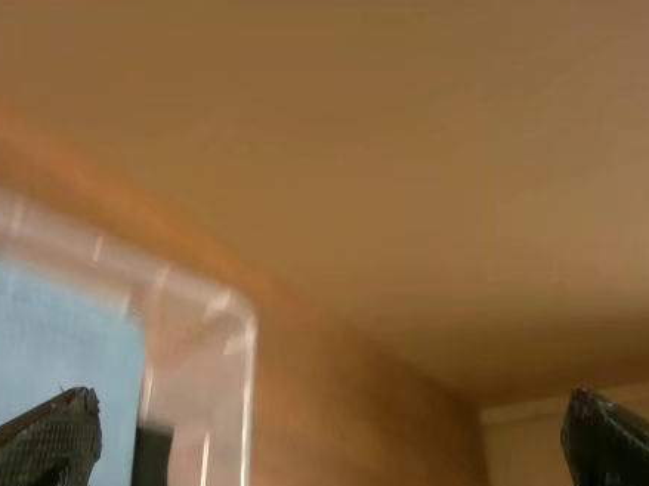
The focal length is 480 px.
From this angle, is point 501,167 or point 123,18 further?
point 501,167

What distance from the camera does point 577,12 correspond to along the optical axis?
347 mm

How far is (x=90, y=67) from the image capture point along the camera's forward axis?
41.4 centimetres

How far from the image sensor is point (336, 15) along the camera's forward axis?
36.2 centimetres

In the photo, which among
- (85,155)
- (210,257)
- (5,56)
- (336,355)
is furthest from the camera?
(336,355)

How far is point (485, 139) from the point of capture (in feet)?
1.444

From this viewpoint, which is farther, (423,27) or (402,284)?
(402,284)

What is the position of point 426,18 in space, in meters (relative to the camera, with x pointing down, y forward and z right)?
(-0.169, 0.357, 0.077)

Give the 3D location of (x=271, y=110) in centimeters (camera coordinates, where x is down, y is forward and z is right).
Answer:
(-12.0, 43.3, -4.8)

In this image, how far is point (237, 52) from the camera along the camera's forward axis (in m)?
0.392

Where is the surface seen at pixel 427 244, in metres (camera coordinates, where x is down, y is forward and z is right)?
(0.002, 0.563, 0.122)

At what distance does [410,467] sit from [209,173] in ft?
1.644

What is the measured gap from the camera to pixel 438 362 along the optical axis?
2.568 feet

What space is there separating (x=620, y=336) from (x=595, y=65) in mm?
472

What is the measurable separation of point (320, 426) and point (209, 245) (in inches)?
10.17

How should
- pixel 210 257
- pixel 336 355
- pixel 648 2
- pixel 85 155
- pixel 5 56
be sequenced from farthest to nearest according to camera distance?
pixel 336 355 > pixel 210 257 > pixel 85 155 > pixel 5 56 > pixel 648 2

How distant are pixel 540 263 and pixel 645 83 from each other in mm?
244

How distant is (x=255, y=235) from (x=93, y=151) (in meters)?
0.193

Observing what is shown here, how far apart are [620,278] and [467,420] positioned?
0.414m

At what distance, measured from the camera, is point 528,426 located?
0.853 m

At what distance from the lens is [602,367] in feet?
2.503

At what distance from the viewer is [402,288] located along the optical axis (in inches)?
25.03

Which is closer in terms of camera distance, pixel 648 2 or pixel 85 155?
pixel 648 2
